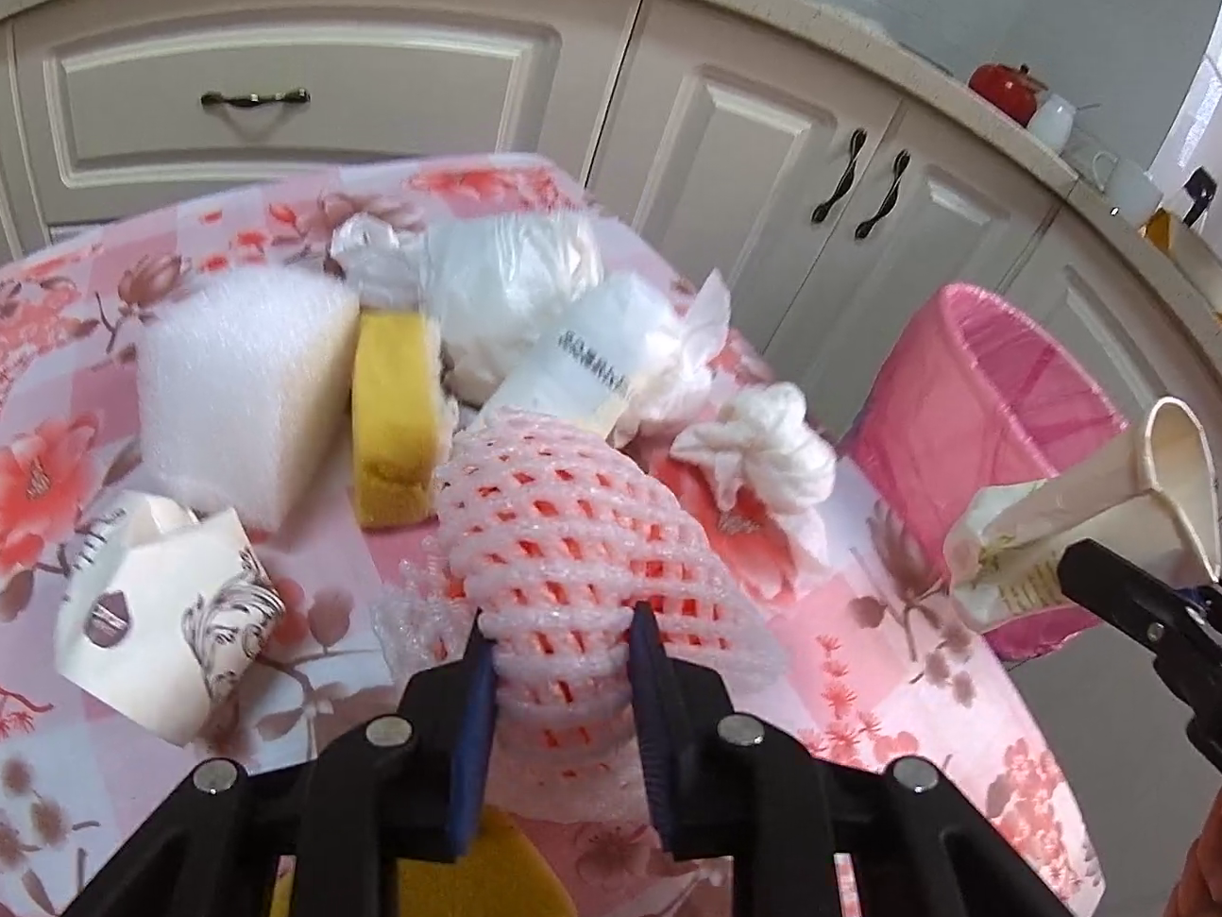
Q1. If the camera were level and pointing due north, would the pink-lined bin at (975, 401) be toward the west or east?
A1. east

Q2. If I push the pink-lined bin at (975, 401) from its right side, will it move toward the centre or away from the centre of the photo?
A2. toward the centre

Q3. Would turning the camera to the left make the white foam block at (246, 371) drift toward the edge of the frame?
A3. no

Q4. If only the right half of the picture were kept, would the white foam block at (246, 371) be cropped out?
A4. yes

